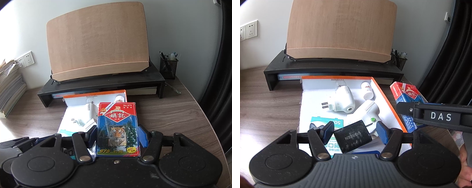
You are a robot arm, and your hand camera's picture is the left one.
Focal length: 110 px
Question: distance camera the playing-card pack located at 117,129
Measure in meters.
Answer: Roughly 0.131 m from the viewpoint.

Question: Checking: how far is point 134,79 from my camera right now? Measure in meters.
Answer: 0.342 m, roughly.

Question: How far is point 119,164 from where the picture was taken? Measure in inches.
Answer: I'd estimate 2.1 in.

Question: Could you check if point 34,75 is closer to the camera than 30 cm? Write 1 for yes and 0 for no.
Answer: 0

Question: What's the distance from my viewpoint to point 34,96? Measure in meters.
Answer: It's roughly 0.498 m from the lens.

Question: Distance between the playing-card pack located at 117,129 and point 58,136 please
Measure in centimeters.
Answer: Estimated: 7.2 cm.

